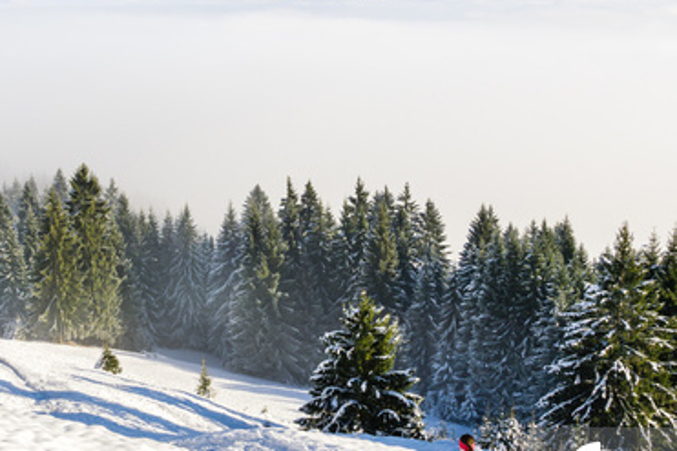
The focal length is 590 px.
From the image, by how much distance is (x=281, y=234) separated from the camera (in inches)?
2848

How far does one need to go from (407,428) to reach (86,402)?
12.0 meters

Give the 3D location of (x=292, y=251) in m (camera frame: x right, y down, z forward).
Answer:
(-6.03, 3.18, 72.50)

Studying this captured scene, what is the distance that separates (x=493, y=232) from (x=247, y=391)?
3160 centimetres

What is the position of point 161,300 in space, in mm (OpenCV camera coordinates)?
(-23610, 9965, 74816)

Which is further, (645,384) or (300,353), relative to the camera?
(300,353)

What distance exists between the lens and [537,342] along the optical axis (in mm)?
54506

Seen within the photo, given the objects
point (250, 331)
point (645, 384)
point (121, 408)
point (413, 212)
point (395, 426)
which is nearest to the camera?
point (121, 408)

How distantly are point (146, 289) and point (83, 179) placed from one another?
68.7ft

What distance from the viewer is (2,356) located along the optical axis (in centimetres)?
2474

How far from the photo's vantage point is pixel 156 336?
72.3 metres

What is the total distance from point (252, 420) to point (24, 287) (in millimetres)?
50727

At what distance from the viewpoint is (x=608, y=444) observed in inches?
1085

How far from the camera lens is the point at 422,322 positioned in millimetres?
64755

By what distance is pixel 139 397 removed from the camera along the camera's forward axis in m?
22.4

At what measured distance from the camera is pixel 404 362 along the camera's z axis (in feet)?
208

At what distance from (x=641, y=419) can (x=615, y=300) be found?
518 cm

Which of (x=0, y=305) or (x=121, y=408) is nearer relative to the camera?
(x=121, y=408)

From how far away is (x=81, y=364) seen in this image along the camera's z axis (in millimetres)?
32967

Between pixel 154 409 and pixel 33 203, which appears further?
pixel 33 203

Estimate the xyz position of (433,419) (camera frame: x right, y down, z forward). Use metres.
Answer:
(7.82, 16.91, 53.71)

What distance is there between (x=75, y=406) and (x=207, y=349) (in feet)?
183

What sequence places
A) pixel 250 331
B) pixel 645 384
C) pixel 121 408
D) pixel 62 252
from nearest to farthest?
pixel 121 408 → pixel 645 384 → pixel 62 252 → pixel 250 331
